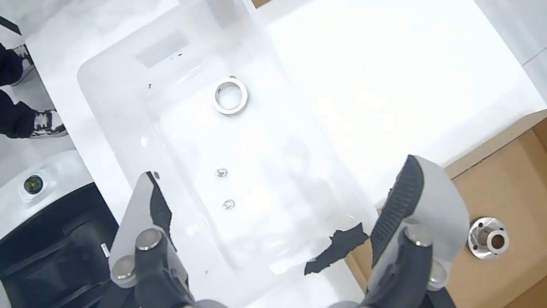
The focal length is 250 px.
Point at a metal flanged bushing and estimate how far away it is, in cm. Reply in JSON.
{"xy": [488, 241], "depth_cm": 30.0}
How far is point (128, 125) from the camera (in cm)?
29.8
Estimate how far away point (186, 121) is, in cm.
34.5
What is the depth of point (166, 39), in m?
0.29
